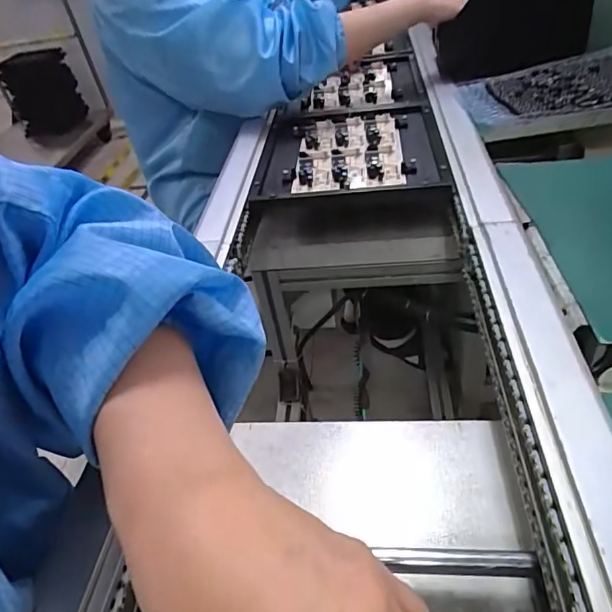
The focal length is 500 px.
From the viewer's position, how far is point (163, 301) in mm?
224

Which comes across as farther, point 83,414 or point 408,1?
point 408,1

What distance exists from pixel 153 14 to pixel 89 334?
2.165ft

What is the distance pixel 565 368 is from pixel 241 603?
0.28 metres

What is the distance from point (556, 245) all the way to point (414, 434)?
23.8cm

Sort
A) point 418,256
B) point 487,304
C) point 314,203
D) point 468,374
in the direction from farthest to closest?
point 468,374, point 418,256, point 314,203, point 487,304

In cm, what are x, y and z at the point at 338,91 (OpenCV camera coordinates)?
(5.3, -35.6, 83.2)

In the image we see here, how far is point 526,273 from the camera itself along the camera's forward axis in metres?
0.43

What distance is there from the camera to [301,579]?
0.17 m

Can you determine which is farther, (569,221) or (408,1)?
(408,1)

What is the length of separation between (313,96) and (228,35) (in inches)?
6.34

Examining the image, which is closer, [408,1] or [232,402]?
[232,402]

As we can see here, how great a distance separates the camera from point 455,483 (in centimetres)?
41.7

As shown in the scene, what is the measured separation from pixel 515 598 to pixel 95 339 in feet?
1.06

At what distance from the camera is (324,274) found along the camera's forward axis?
74.0 cm

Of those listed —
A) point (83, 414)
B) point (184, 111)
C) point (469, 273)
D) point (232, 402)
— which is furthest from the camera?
point (184, 111)

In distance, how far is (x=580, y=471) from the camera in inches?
11.31

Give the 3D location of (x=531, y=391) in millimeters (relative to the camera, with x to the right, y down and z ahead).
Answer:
(152, 57, 339)

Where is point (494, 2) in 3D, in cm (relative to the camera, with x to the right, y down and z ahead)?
(31.6, -50.7, 84.1)

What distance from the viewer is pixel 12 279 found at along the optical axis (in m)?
0.25

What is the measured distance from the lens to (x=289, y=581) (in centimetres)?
16.5

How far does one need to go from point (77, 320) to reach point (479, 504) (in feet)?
1.10

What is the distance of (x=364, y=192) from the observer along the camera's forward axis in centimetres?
56.9
